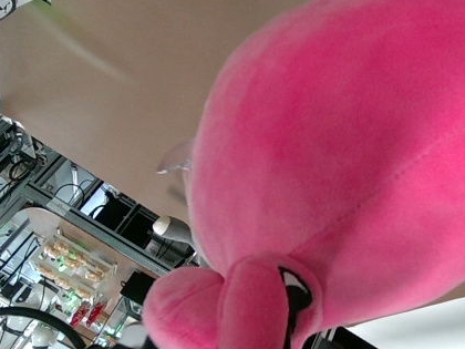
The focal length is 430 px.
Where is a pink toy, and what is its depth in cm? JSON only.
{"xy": [385, 134], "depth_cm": 16.1}
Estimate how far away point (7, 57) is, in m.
0.863
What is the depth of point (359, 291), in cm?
16.5
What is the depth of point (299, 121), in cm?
16.5
